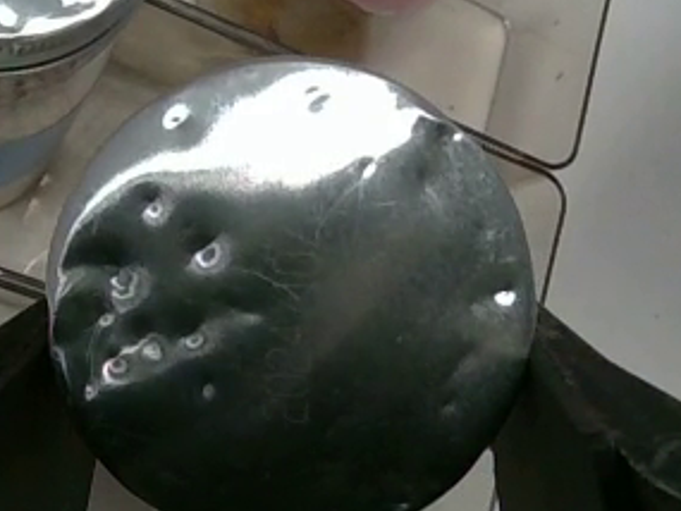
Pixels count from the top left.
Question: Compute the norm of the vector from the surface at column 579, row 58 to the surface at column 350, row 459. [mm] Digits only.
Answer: 216

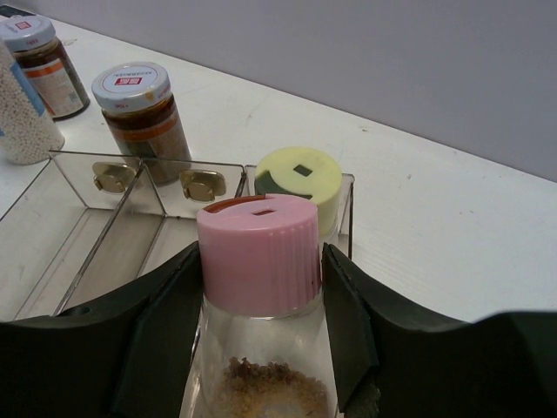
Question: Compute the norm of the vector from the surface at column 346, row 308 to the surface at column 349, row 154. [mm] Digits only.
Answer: 279

